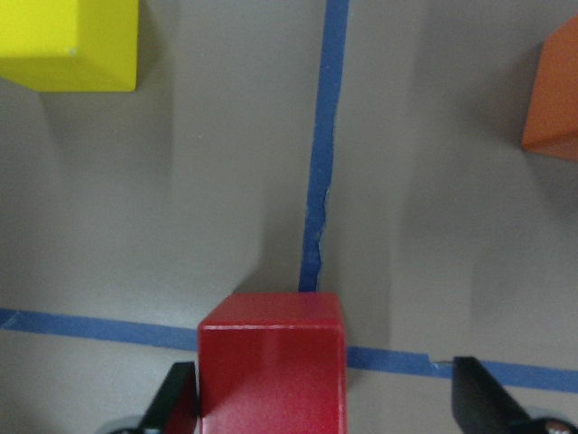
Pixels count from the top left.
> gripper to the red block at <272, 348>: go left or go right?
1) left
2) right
1) left
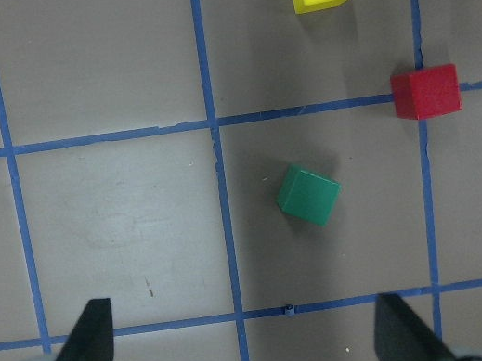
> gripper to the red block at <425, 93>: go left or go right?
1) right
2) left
1) right
